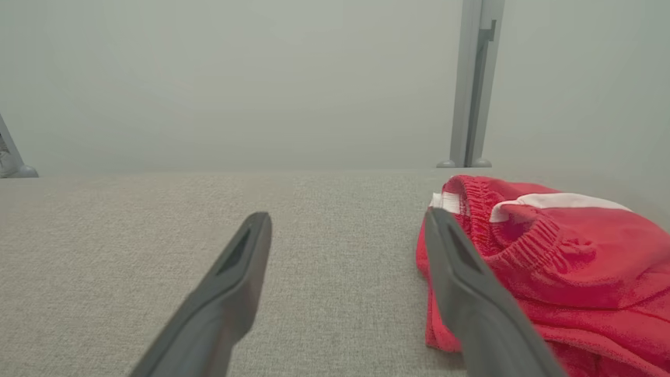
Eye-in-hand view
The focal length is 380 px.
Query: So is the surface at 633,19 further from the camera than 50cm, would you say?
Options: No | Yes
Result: Yes
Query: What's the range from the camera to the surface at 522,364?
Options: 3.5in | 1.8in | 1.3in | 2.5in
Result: 2.5in
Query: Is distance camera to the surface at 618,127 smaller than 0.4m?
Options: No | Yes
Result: No
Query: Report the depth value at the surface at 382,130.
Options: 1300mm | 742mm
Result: 742mm
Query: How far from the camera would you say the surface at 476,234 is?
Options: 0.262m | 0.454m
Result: 0.262m
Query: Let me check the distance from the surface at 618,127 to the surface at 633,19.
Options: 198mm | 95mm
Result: 198mm
